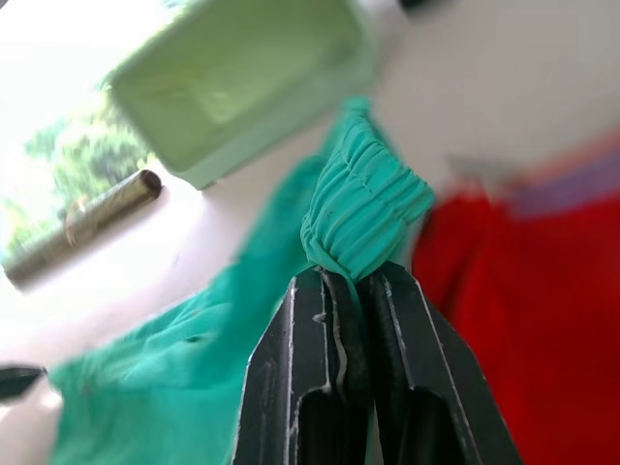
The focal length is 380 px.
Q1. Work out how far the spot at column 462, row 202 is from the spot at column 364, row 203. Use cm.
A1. About 12.8 centimetres apart.

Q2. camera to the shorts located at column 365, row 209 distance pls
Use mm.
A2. Close to 85 millimetres.

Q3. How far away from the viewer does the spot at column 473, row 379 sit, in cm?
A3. About 5.9 centimetres.

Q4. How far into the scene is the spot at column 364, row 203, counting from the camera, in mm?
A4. Estimated at 86 millimetres.

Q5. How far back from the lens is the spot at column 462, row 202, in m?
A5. The spot at column 462, row 202 sits about 0.195 metres away.

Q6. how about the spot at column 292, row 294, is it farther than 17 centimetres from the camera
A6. Nope

